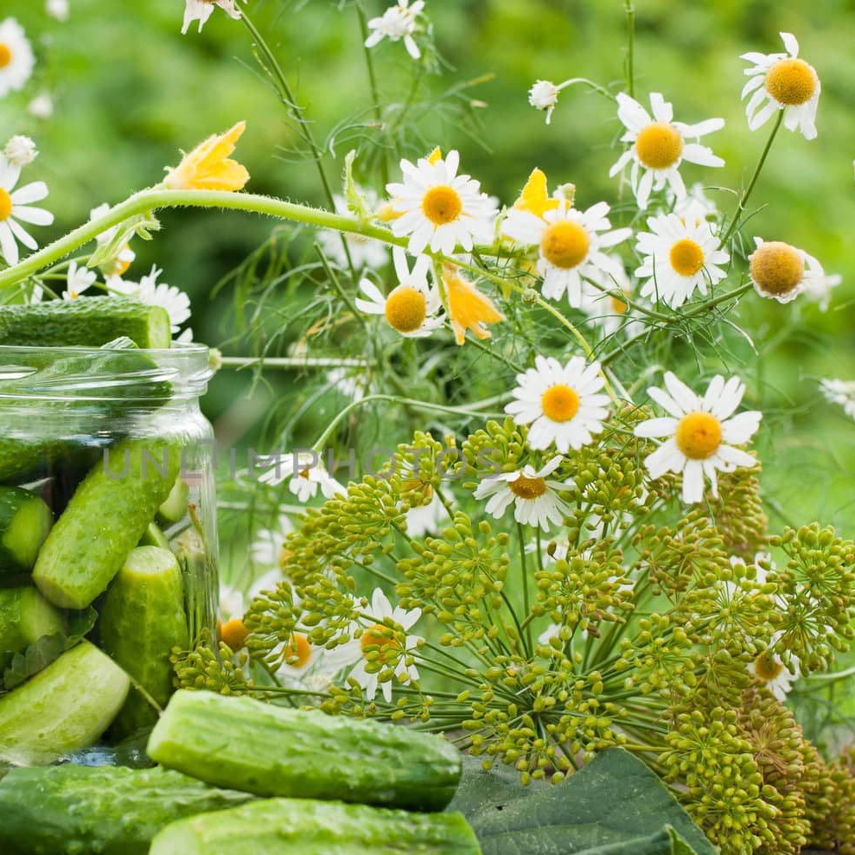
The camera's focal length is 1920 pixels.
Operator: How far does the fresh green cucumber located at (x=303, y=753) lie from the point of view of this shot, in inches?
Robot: 21.4 in
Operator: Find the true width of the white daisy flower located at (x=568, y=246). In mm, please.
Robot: 35 mm
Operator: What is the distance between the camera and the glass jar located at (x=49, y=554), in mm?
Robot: 592 mm
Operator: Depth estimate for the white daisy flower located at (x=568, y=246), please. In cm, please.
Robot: 57.3 cm
